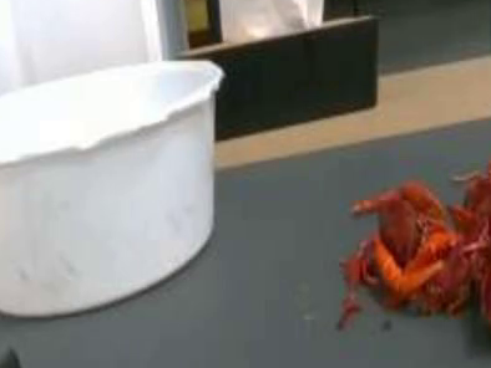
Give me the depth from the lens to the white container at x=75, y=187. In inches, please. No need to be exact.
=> 14
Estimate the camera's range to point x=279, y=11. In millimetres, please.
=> 708
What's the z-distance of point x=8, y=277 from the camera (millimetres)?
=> 363
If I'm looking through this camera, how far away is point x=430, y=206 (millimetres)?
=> 396
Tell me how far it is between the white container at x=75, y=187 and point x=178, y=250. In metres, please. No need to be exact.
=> 0.08
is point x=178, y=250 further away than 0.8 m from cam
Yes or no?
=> No
